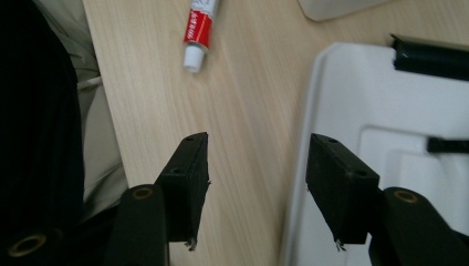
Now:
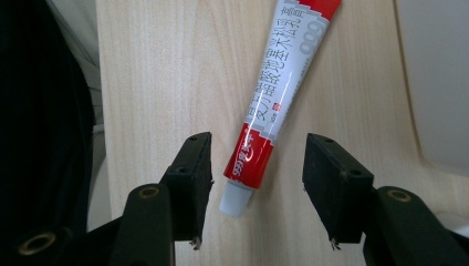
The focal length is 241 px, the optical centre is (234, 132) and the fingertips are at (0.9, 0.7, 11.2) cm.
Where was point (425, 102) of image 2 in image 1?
out of view
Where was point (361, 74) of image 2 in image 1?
out of view
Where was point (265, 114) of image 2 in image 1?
[202, 0]
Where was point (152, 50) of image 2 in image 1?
out of view
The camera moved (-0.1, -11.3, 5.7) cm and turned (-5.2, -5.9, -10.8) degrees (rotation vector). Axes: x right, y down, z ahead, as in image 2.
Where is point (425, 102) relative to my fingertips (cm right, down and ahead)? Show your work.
Same point in image 1: out of view, so can't triangulate
Depth by eye ≈ 12.2 cm
Right of the camera = (x - centre x) · depth / focal length = (425 - 234) · 12.2 / 241 = 9.7 cm
Down from the camera = (y - centre y) · depth / focal length = (102 - 132) · 12.2 / 241 = -1.5 cm
From the fingertips = (right, down, depth) - fingertips = (9.7, -1.5, 12.2) - (0.9, 0.7, 11.2) = (8.8, -2.2, 1.0) cm
Between the fingers? no
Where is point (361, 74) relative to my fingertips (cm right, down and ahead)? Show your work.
Same point in image 1: out of view, so can't triangulate
Depth by eye ≈ 13.9 cm
Right of the camera = (x - centre x) · depth / focal length = (361 - 234) · 13.9 / 241 = 7.3 cm
Down from the camera = (y - centre y) · depth / focal length = (74 - 132) · 13.9 / 241 = -3.3 cm
From the fingertips = (right, down, depth) - fingertips = (7.3, -3.3, 13.9) - (0.9, 0.7, 11.2) = (6.4, -4.0, 2.7) cm
Between the fingers? no
